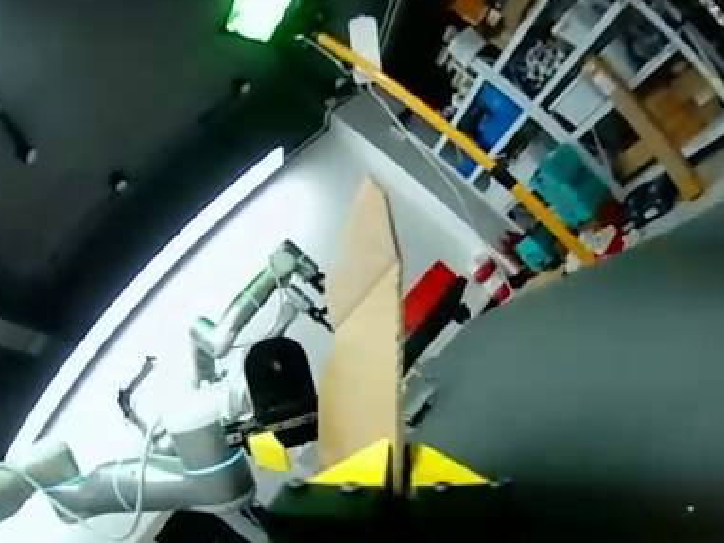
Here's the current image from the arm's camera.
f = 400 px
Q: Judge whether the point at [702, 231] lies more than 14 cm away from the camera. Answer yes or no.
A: yes
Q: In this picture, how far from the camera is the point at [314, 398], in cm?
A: 38.1 cm
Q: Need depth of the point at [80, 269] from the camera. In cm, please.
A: 301.4 cm
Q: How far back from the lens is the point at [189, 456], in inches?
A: 17.5 in
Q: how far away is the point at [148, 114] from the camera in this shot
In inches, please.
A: 104.4 in
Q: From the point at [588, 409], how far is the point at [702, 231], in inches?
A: 7.7 in
